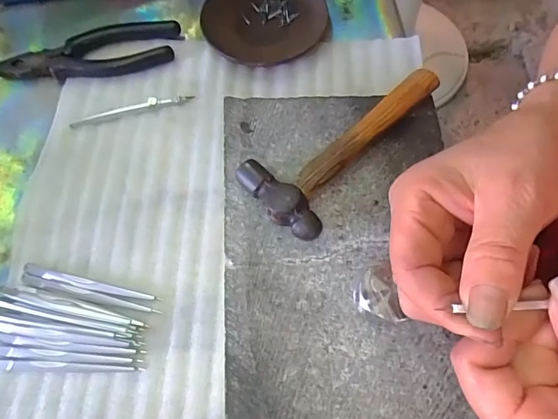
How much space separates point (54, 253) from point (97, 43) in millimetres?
200

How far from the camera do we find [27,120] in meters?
0.39

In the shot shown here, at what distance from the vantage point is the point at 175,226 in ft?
1.12

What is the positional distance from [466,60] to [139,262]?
39.74 inches

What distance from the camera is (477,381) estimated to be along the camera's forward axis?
0.572ft

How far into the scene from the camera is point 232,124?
31.2 centimetres

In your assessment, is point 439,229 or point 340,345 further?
point 340,345

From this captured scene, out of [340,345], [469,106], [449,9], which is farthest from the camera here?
[449,9]

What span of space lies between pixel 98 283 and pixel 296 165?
0.17 metres

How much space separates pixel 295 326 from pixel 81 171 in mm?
228

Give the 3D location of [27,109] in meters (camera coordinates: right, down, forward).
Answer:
(-0.227, -0.090, 0.395)

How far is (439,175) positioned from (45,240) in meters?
0.29

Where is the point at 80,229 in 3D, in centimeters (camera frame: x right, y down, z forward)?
(-15.5, 1.5, 34.2)

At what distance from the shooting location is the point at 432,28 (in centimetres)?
109.6

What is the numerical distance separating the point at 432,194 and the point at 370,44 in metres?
0.26

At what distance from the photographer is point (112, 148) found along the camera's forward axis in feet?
1.22

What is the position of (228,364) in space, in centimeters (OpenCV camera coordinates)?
(-2.9, 8.7, 24.7)

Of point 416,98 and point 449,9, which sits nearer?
point 416,98

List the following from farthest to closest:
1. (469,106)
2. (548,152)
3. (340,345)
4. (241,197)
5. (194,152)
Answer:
1. (469,106)
2. (194,152)
3. (241,197)
4. (340,345)
5. (548,152)

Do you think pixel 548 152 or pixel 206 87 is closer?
pixel 548 152

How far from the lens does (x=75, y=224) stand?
1.130 ft

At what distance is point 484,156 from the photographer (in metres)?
0.19

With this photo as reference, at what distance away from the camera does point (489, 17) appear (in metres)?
1.13
